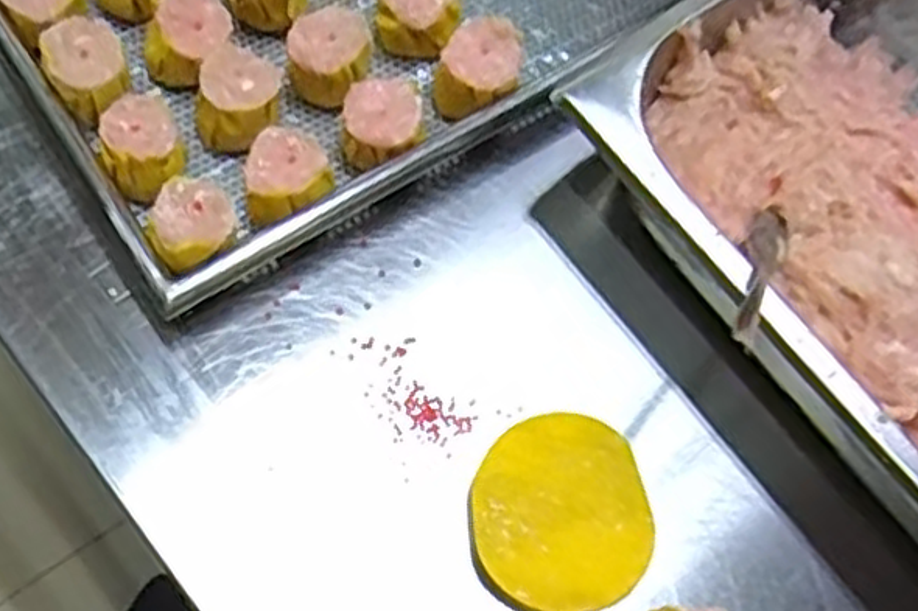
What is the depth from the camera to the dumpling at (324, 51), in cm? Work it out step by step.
Edge pixels: (331, 4), (330, 110)
Physical span across the view ≈ 4.8 cm
Apparent span = √((331 - 330)² + (110 - 4)²) = 106 px
Focal length ≈ 980 px
Depth = focal length · physical span / apparent span = 980 · 4.8 / 106 = 44.4 cm
